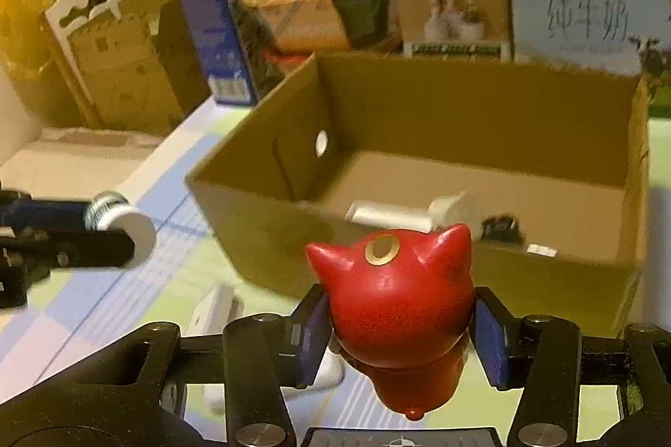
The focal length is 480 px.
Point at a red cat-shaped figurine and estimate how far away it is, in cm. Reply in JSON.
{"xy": [400, 289], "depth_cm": 11.7}
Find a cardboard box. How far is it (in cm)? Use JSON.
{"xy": [614, 3], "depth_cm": 45.1}
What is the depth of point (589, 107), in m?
0.402
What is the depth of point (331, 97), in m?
0.518
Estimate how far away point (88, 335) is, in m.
0.395
